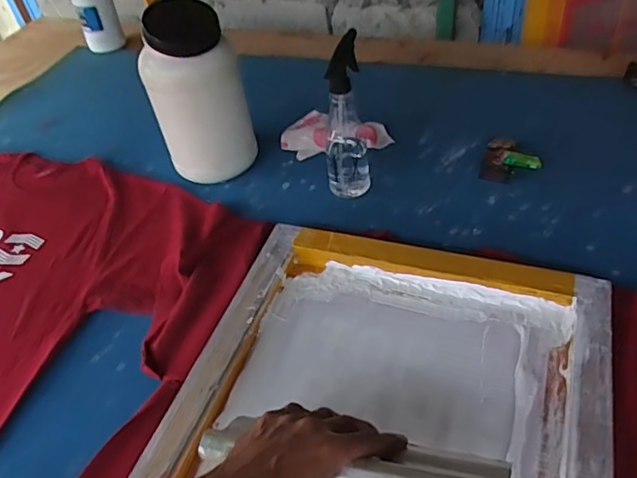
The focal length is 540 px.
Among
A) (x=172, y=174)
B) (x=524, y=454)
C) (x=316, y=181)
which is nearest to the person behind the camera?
(x=524, y=454)

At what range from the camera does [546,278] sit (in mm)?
684

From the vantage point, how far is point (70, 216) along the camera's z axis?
936mm

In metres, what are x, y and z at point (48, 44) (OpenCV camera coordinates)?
(-0.727, -0.525, 1.496)

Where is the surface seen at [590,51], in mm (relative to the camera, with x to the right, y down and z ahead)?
(596, -411, 1161)

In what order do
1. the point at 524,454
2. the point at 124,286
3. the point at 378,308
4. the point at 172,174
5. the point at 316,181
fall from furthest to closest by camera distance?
the point at 172,174 → the point at 316,181 → the point at 124,286 → the point at 378,308 → the point at 524,454

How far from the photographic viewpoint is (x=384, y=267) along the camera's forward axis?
0.75 metres

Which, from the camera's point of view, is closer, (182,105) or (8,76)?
(182,105)

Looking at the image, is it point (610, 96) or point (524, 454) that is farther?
point (610, 96)

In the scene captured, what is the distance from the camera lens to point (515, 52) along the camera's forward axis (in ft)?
3.94

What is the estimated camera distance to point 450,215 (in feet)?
2.76

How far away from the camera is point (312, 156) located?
3.203 feet

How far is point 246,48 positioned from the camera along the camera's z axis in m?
1.35

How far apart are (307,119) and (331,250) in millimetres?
354

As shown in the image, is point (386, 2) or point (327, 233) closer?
point (327, 233)

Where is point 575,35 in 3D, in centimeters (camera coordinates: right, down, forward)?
(58.0, -46.0, 119.7)

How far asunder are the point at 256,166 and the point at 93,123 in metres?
0.51

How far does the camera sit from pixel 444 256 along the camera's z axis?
73.7 centimetres

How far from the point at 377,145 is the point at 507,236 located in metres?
0.30

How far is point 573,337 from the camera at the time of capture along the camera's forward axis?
0.64 m

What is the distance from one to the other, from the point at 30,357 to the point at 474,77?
38.17 inches

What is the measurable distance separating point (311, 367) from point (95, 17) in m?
1.16

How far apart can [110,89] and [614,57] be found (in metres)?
1.17
